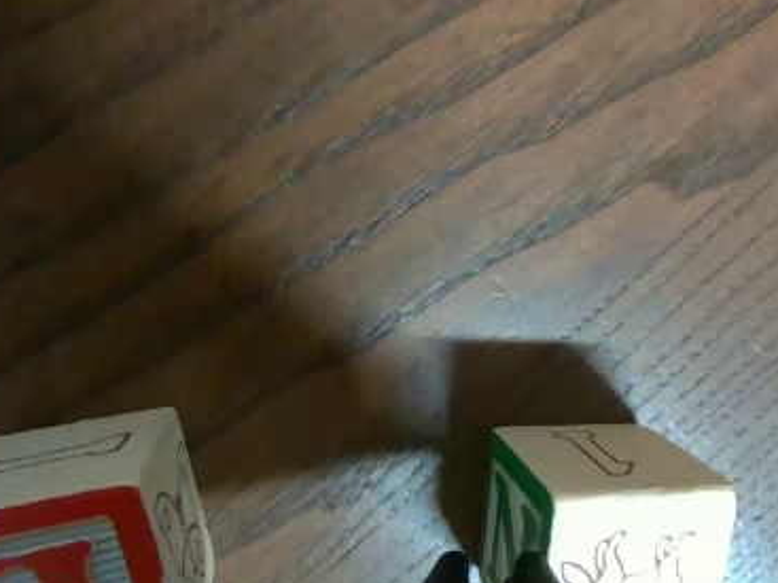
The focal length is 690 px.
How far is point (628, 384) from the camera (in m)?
0.126
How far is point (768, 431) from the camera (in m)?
0.138
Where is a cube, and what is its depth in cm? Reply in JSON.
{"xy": [609, 499], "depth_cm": 9.6}
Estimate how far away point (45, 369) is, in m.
0.097
